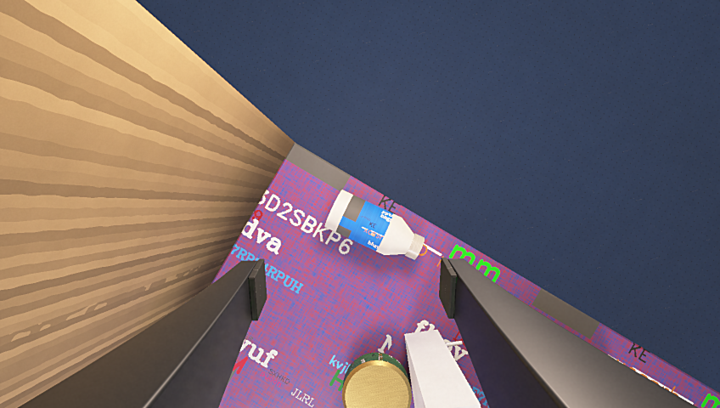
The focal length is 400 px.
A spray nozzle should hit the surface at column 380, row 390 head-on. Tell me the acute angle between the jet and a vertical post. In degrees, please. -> 0
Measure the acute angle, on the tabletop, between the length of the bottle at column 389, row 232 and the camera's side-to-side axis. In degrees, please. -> 25
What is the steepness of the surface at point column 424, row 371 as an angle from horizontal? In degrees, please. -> 90
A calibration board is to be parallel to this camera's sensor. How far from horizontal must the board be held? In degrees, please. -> 1
